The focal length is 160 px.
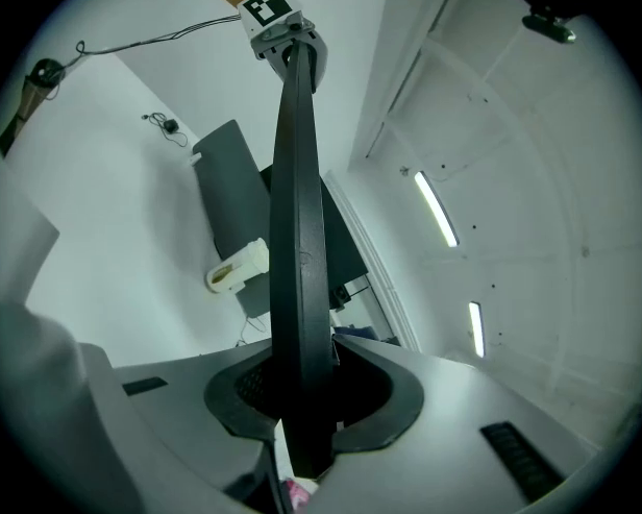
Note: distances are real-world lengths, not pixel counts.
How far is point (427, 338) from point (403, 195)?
3.369 meters

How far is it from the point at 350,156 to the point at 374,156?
65.5cm

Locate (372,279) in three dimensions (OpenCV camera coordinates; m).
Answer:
(1.123, 0.502, 3.316)

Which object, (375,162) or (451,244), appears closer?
(451,244)

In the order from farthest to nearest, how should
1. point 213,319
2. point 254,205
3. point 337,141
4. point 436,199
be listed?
point 337,141 → point 436,199 → point 254,205 → point 213,319

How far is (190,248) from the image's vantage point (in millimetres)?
375

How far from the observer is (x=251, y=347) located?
7.8cm

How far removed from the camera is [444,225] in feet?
6.455

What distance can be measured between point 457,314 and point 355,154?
13.850 feet

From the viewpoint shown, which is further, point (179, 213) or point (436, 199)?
point (436, 199)

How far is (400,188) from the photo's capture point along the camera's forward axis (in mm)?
2918

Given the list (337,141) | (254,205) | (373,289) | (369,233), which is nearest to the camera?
(254,205)

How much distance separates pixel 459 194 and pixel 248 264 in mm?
2985

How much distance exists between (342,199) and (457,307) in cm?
348.8

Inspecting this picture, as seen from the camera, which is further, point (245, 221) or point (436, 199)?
point (436, 199)

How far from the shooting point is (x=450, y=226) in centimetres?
187.9

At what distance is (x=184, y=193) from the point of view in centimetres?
42.1

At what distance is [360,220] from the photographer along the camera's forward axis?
3.114 m

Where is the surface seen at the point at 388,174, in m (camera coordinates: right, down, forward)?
(1.466, -1.797, 3.048)

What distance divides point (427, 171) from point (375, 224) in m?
1.444

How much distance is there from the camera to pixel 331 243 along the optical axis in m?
0.618

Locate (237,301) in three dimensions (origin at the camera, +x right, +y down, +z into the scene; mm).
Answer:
(-285, 153, 490)

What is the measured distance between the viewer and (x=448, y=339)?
310.8 centimetres
